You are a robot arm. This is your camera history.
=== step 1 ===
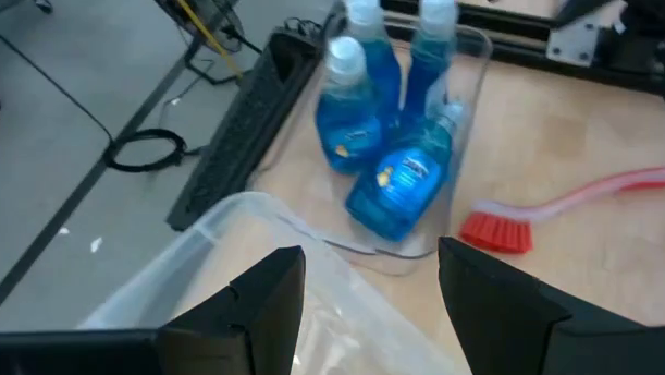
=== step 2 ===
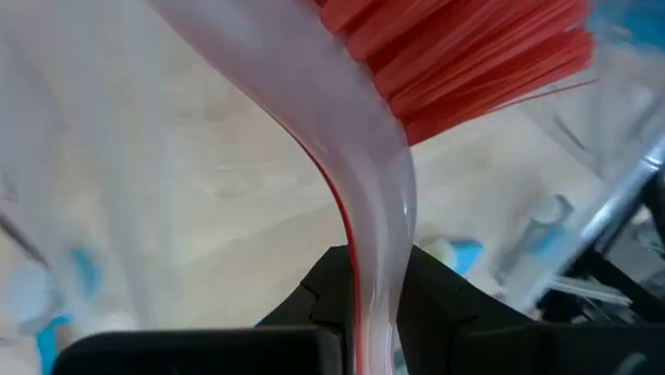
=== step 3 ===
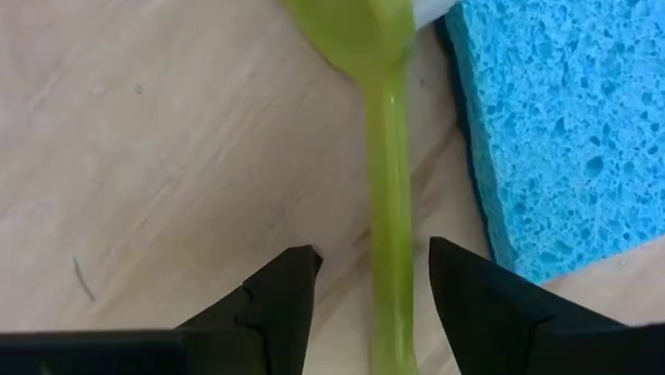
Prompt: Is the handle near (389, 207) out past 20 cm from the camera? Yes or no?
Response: no

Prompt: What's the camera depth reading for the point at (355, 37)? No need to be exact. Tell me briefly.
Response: The point at (355, 37) is at a depth of 9 cm.

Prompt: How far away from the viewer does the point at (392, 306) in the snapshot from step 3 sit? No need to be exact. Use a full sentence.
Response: Measured from the camera, the point at (392, 306) in the snapshot from step 3 is 10 cm away.

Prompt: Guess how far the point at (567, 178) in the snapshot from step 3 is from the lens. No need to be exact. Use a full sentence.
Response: In camera coordinates, the point at (567, 178) in the snapshot from step 3 has a depth of 10 cm.

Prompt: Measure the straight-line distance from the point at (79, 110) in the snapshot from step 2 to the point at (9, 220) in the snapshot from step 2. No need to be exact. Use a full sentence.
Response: In the real scene, the point at (79, 110) in the snapshot from step 2 and the point at (9, 220) in the snapshot from step 2 are separated by 9 cm, point to point.

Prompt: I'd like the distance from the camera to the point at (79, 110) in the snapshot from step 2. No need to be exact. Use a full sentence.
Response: The point at (79, 110) in the snapshot from step 2 appears at a camera distance of 18 cm.

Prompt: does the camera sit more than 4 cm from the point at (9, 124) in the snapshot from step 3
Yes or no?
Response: yes

